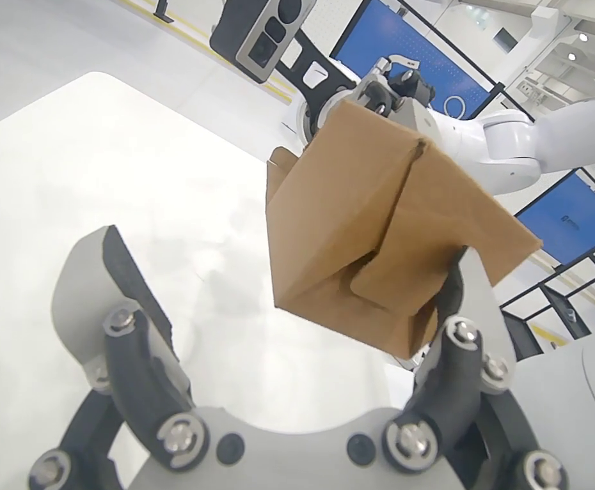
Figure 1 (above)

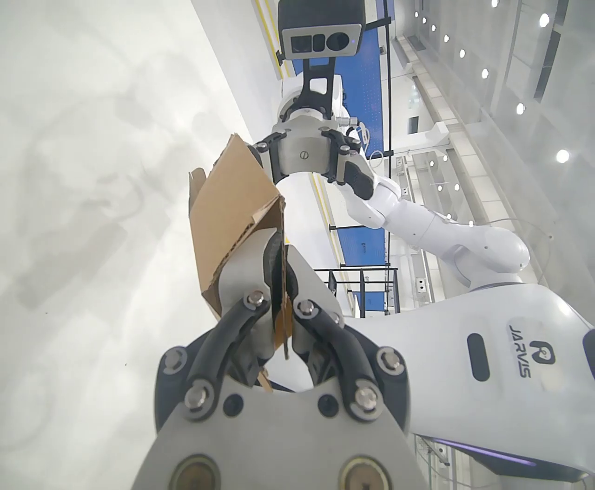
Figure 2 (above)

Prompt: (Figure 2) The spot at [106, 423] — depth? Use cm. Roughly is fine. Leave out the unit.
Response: 24

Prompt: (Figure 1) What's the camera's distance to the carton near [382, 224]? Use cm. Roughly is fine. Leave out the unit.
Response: 11

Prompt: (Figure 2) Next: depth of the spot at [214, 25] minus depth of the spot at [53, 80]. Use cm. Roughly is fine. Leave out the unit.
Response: 126

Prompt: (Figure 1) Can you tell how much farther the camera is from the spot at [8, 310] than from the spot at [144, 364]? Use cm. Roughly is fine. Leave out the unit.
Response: 18

